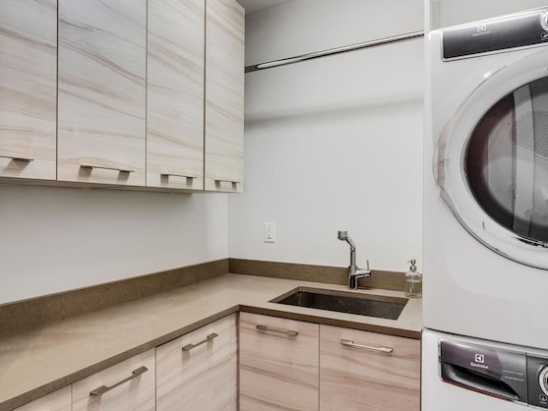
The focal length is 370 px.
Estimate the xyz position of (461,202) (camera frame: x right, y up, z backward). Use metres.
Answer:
(0.56, 0.01, -1.13)

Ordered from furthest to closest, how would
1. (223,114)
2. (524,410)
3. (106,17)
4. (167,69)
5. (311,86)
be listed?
1. (311,86)
2. (223,114)
3. (167,69)
4. (106,17)
5. (524,410)

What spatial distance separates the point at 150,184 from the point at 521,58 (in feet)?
4.11

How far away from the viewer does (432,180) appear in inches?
46.4

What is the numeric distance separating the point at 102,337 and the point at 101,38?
979 mm

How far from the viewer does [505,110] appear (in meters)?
1.10

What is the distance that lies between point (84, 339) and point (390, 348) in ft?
3.38

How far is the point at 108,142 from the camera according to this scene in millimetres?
1243

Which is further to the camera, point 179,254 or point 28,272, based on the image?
point 179,254

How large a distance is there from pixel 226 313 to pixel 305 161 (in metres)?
0.99

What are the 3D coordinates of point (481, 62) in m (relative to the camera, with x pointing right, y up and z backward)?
(0.61, 0.42, -1.12)

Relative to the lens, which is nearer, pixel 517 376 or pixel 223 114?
pixel 517 376

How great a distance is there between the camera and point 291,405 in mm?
1510

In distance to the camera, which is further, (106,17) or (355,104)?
(355,104)

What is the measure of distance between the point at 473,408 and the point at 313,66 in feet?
5.73

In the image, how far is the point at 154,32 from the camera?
4.68ft

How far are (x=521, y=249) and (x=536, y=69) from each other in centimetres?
50

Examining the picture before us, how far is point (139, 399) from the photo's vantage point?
114cm

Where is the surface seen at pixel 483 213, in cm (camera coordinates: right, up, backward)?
(61, -2, -111)

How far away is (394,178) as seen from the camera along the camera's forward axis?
1.91m

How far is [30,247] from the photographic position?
51.5 inches

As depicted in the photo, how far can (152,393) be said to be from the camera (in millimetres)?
1191

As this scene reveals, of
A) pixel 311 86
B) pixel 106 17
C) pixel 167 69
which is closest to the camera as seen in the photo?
pixel 106 17
